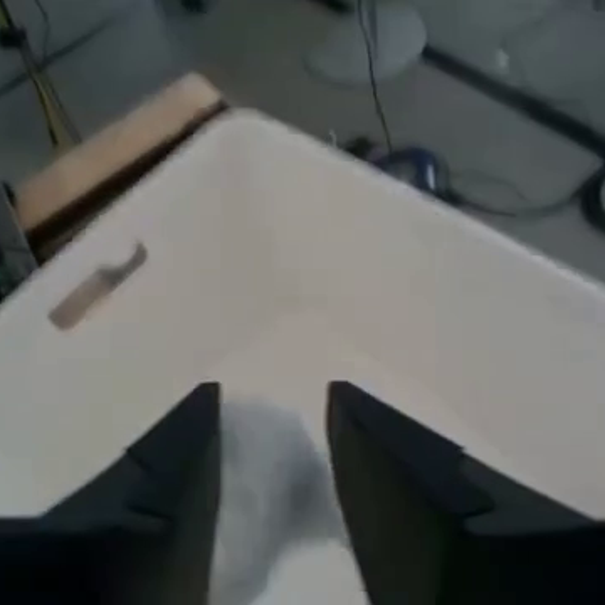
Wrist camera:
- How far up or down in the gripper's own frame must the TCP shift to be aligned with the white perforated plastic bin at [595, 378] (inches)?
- Down by 2.9 in
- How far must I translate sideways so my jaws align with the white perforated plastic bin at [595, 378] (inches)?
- Right by 6.8 in
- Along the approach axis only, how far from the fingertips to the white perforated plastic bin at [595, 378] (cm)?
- About 14.3 cm
